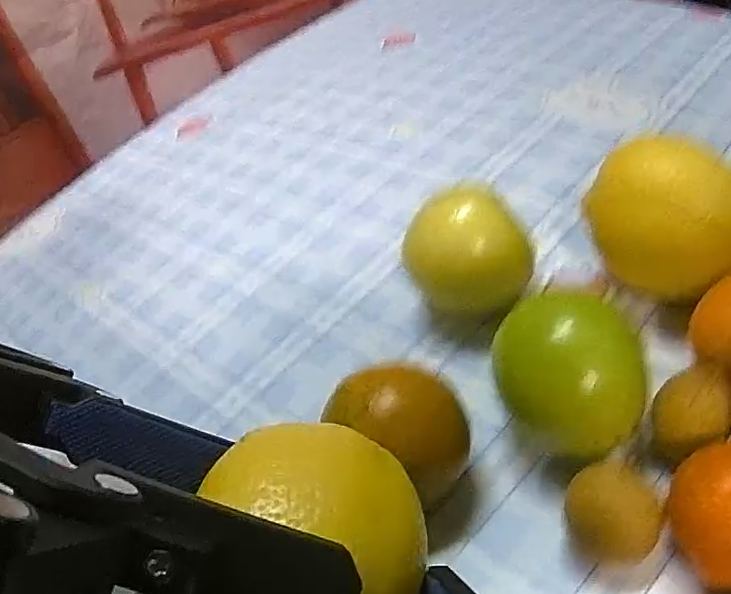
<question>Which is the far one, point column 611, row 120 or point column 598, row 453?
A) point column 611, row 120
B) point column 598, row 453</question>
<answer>A</answer>
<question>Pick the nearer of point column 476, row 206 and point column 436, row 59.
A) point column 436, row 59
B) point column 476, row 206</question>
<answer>B</answer>
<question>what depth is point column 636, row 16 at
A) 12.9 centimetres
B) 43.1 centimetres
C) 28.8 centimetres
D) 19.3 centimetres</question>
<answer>B</answer>
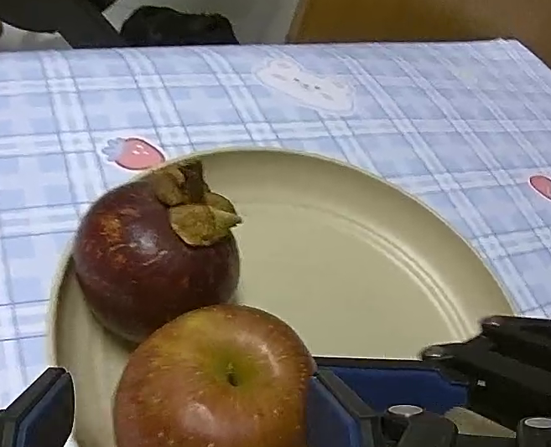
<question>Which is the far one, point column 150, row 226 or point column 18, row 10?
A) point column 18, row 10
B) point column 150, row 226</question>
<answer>A</answer>
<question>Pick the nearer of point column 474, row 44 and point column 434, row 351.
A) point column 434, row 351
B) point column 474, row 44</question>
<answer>A</answer>
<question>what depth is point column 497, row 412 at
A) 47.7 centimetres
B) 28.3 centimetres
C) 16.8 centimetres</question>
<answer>C</answer>
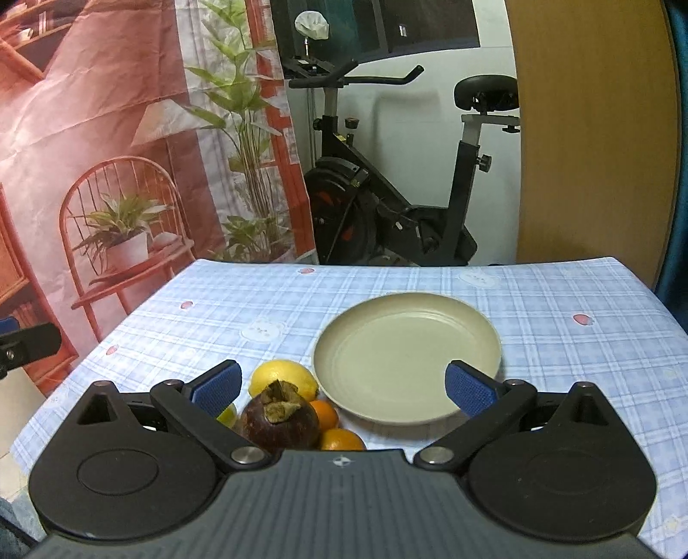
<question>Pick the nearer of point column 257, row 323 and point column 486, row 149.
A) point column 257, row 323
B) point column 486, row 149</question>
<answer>A</answer>
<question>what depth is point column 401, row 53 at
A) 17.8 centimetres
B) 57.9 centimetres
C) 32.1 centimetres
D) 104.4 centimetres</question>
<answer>D</answer>
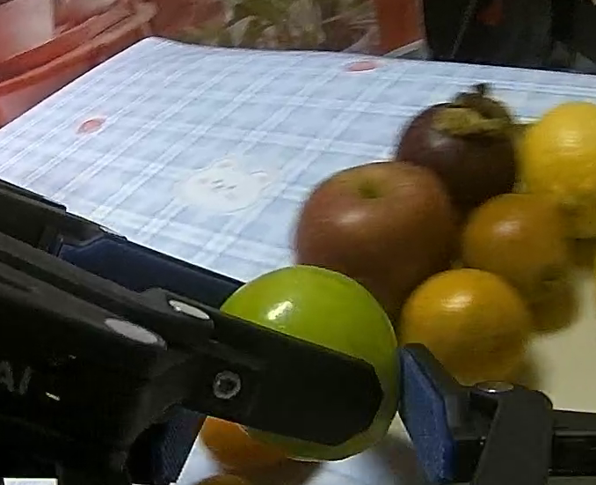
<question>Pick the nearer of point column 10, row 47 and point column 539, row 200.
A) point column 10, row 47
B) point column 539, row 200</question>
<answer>B</answer>
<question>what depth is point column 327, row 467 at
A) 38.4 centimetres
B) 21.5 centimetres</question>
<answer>B</answer>
